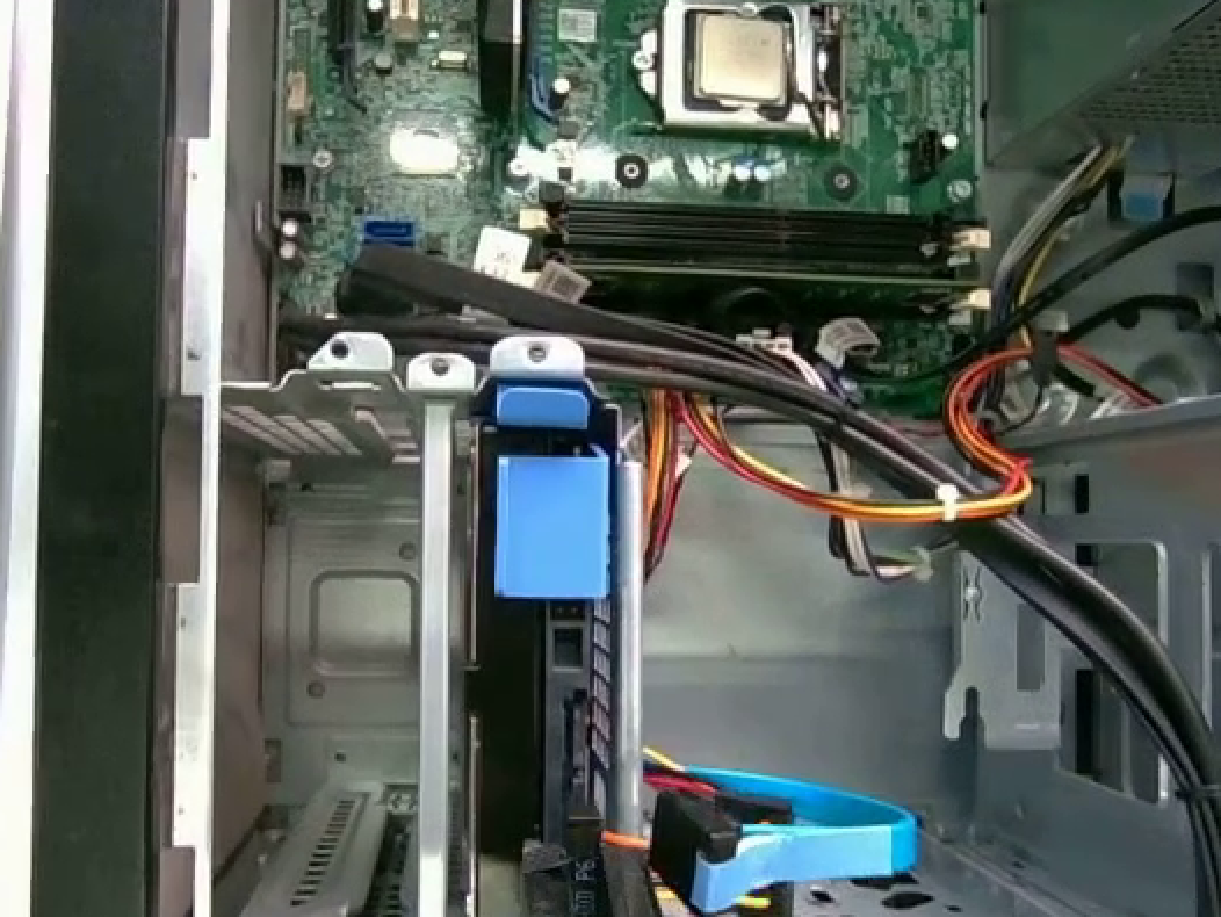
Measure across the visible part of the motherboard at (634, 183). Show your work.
Actual size ≈ 24.3 cm
Edge pixels: (277, 183), (976, 183)
Size in pixels = 976 − 277 = 699 px
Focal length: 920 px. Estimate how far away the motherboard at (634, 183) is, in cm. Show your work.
Distance from the camera = focal length × actual size ÷ size in pixels = 920 × 24.3 ÷ 699 = 32.0 cm
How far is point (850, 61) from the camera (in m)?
0.322
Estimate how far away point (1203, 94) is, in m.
0.281
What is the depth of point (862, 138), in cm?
32.2
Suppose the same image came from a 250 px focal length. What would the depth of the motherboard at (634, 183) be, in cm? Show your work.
Distance from the camera = focal length × actual size ÷ size in pixels = 250 × 24.3 ÷ 699 = 8.7 cm
